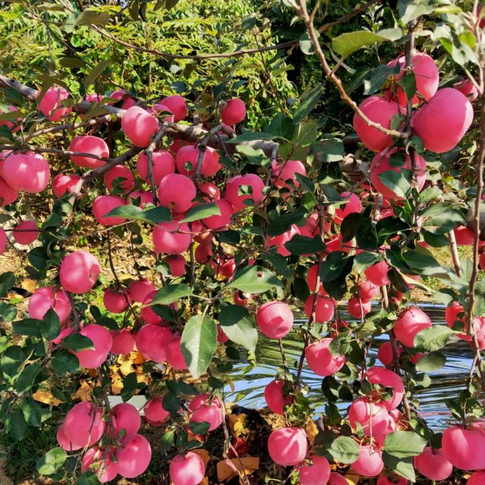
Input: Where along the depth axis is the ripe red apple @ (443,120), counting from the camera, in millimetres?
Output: 916 millimetres
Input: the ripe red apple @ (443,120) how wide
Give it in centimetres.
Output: 8.5 centimetres
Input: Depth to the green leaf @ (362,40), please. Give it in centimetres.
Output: 80.6 centimetres
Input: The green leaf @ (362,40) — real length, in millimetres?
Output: 81 millimetres
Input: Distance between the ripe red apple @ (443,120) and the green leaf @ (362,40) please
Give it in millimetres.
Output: 179 millimetres
